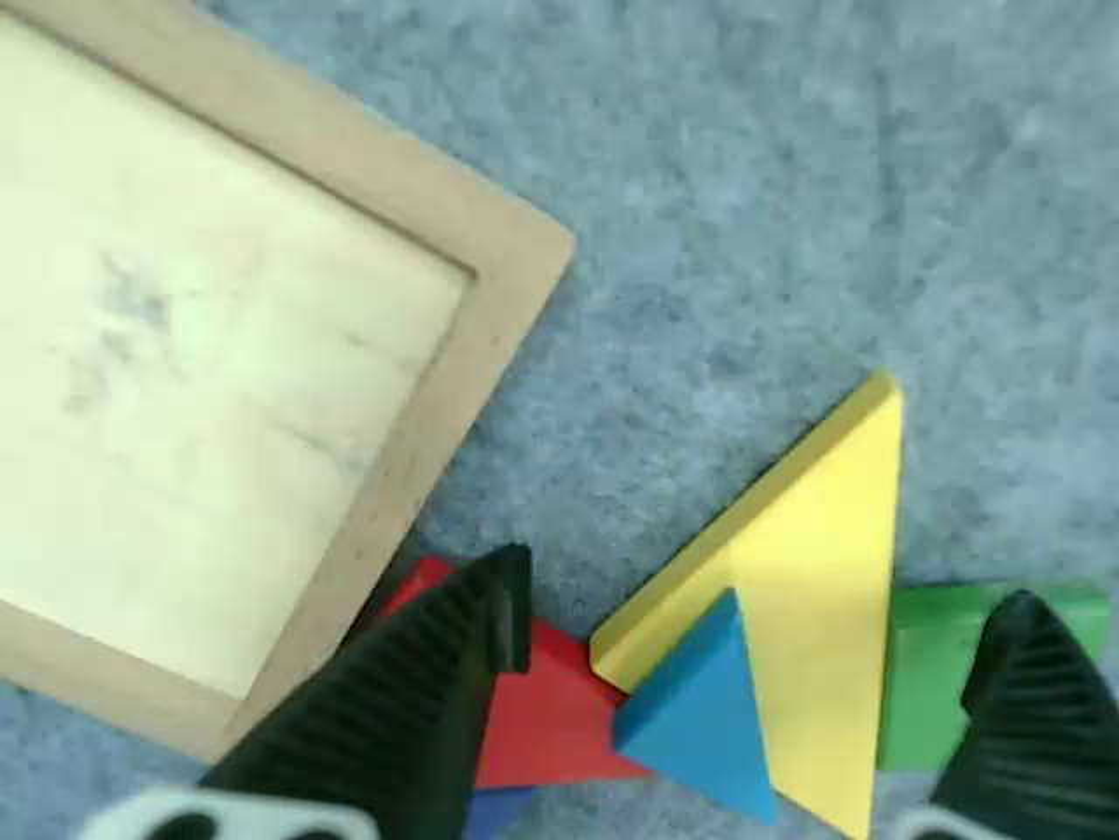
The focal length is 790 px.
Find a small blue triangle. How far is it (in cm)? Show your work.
Position in the image: (689, 725)
Endpoints: (615, 732), (756, 705)
Size in the image = √((756 − 615)² + (732 − 705)²) = 144 px
Real size ≈ 2.4 cm
Distance from the camera = focal length × real size ÷ size in the image = 790 × 2.4 ÷ 144 = 13.2 cm
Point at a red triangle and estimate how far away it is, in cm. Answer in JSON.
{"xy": [553, 709], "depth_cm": 13.6}
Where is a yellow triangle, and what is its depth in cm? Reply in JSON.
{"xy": [801, 546], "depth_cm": 12.1}
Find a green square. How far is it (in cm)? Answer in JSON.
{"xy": [934, 620], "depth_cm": 12.7}
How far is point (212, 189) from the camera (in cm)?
10.9
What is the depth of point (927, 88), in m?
0.102
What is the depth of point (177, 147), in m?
0.107
